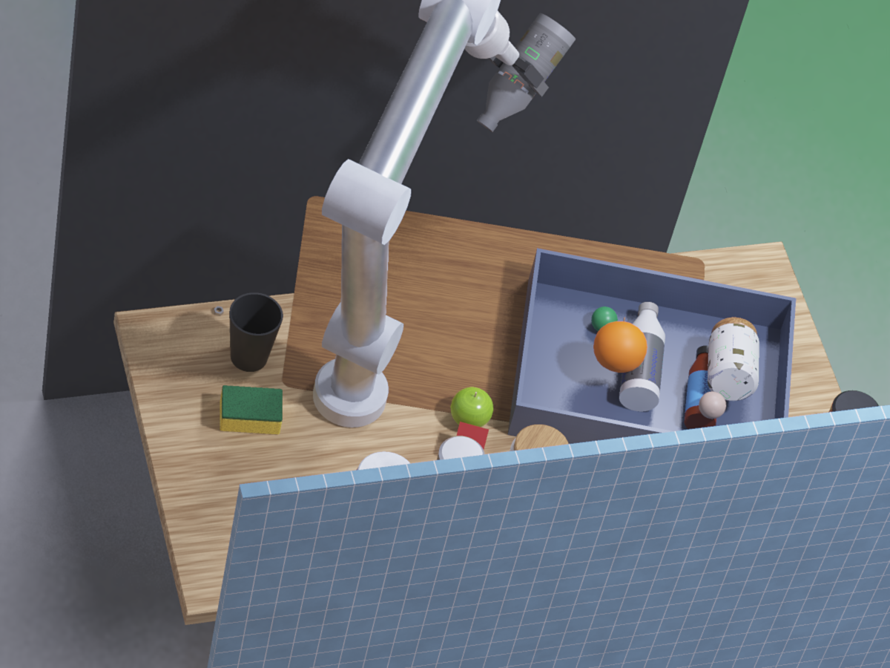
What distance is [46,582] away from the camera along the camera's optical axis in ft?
17.011

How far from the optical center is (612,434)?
4620 mm

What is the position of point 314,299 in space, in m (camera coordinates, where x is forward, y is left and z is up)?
(4.751, 0.195, 0.052)

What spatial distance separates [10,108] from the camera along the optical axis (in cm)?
579.2

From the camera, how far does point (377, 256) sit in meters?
4.232

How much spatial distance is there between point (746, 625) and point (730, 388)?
1.268 feet

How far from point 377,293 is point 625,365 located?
48.2cm

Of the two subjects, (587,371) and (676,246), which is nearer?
(587,371)

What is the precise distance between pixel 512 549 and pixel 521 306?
0.744 m

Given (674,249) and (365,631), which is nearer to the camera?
(365,631)

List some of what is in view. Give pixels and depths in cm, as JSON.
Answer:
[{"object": "ball", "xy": [712, 404], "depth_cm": 463.5}]

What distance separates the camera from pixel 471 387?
4.630 metres

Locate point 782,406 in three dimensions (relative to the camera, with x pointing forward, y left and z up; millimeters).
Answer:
(4692, -499, -107)

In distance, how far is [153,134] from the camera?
16.134 ft

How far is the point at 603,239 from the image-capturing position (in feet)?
17.836

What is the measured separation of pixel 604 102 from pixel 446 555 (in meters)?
1.251

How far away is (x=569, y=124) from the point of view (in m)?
5.157

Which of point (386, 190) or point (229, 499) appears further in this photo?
point (229, 499)
